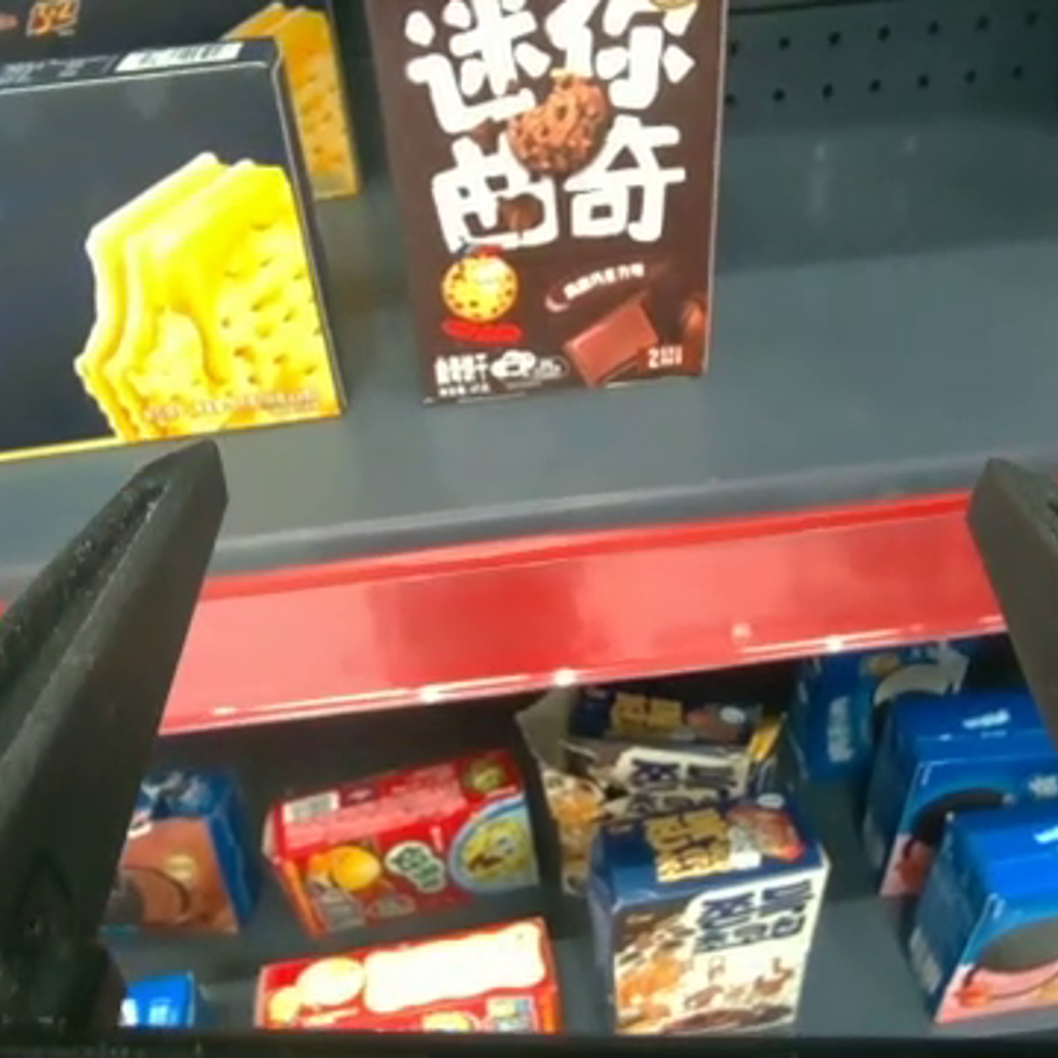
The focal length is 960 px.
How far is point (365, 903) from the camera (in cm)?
59.8
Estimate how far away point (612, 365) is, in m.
0.30
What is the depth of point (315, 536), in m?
0.26
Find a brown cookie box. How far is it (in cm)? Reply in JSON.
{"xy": [551, 177], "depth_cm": 25.7}
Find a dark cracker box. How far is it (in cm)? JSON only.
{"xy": [22, 265], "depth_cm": 25.8}
